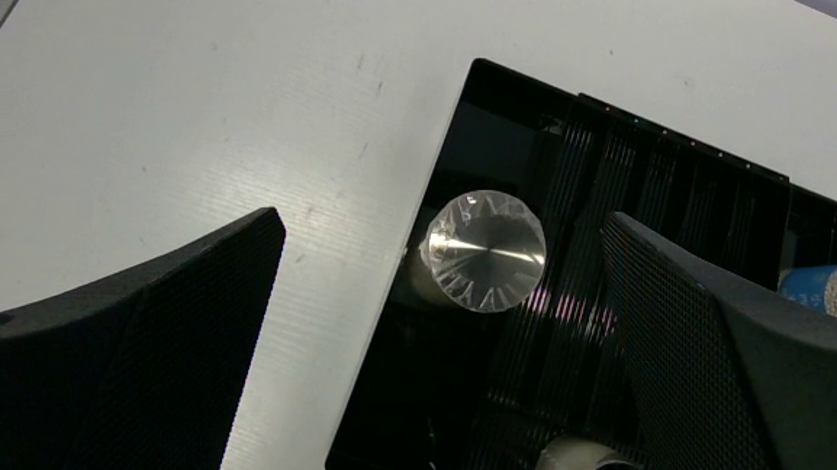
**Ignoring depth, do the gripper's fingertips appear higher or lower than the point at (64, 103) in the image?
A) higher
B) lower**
B

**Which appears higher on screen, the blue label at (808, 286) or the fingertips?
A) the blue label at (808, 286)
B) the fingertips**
B

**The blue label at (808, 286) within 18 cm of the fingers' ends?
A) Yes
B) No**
B

